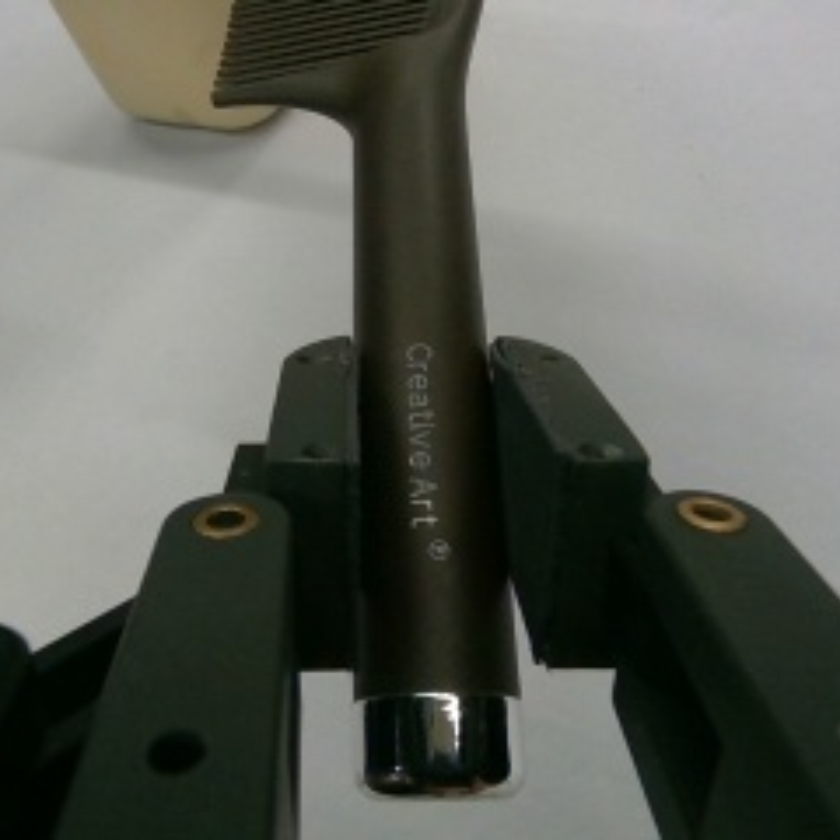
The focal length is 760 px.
Question: How long is the shiny chrome cap at pixel column 439, row 754 please?
Answer: 1.6 cm

